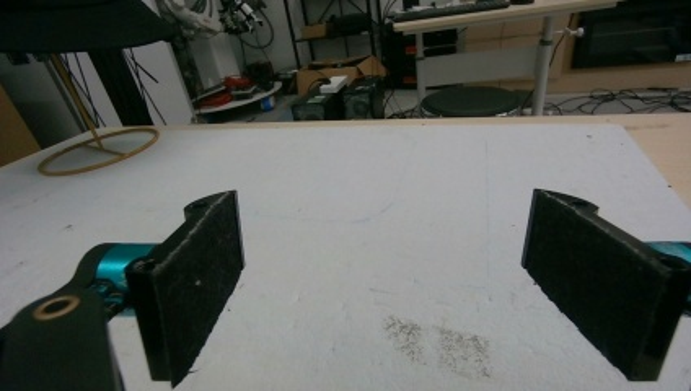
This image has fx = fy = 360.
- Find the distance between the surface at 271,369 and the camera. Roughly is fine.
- Around 17 cm.
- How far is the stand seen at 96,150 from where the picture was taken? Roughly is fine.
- 53 cm from the camera.
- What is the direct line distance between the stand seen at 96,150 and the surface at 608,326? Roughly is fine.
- 63 cm
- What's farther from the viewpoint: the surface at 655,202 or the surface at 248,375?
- The more distant is the surface at 655,202.
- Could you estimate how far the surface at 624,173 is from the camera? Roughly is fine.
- That's 27 cm.
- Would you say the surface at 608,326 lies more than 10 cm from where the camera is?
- no
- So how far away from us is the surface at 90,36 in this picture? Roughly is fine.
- It's about 38 cm away.
